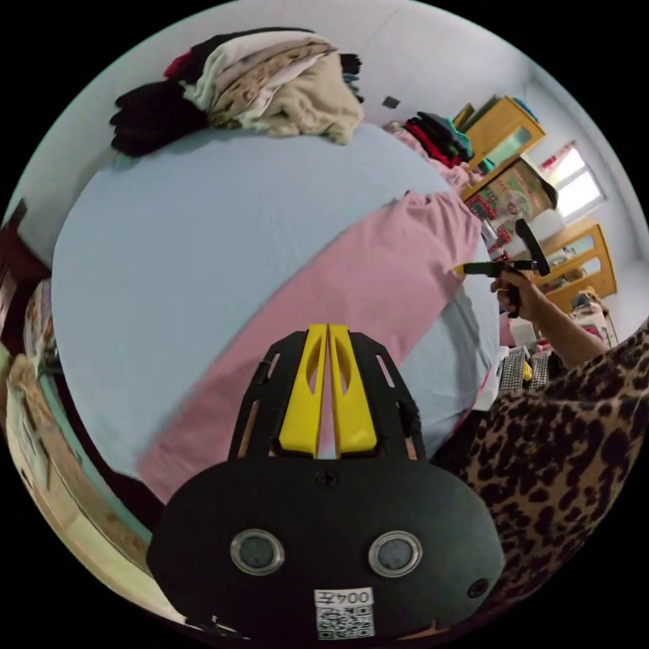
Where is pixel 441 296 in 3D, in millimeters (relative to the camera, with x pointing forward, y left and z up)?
(346, -238, 58)

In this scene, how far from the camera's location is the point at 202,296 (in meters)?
0.217

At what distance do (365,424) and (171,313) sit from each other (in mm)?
255

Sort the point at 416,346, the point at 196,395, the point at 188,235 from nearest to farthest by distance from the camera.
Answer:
the point at 196,395
the point at 188,235
the point at 416,346

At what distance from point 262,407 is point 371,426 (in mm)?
44

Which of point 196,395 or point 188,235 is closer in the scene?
point 196,395

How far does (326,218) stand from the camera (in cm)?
31.5

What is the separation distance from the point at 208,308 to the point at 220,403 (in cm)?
11.7

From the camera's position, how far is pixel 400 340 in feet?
0.947

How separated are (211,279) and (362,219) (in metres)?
0.295

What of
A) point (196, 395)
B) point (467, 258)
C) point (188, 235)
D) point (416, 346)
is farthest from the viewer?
point (467, 258)

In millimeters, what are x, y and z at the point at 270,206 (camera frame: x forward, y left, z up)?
(286, 92, 202)

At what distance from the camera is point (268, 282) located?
250 mm

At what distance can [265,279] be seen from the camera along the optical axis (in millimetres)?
250

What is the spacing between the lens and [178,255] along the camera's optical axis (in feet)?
0.712

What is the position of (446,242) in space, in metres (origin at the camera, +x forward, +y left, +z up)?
(0.412, -0.316, 0.215)

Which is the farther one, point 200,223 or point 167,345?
point 200,223

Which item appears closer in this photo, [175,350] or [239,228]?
[175,350]

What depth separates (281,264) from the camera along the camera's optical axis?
0.264m

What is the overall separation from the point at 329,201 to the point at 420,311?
0.890 ft

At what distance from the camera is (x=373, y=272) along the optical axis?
29.9cm

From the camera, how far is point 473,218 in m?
0.485

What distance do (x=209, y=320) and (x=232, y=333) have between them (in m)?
0.035
